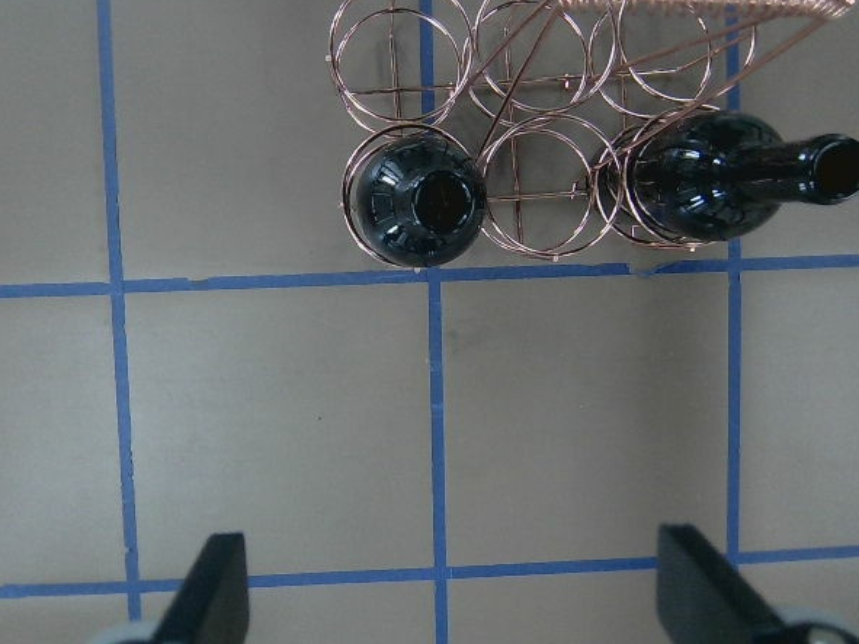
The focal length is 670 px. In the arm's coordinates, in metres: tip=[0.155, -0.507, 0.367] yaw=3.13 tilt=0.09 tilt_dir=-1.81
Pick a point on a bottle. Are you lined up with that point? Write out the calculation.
Bottle: at (420, 196)
Where the gripper would land: (405, 365)
Error right in the picture ≈ 0.001 m
Error up in the picture ≈ 0.096 m
Picture right, in the arm's axes = (cos(yaw), sin(yaw)) = (cos(3.13), sin(3.13)) = (-1.000, 0.012)
Picture up, in the arm's axes = (-sin(yaw), cos(yaw)) = (-0.012, -1.000)
Move = error right * picture right + error up * picture up = 0.001 * (-1.000, 0.012) + 0.096 * (-0.012, -1.000) = (-0.002, -0.096) m
New position = tip + move = (0.155, -0.507) + (-0.002, -0.096) = (0.153, -0.603) m
Distance to move = sqrt((-0.002)^2 + (-0.096)^2) = 0.096 m
Lined up (within 0.02 m)? 0.096 >= 0.02, so no
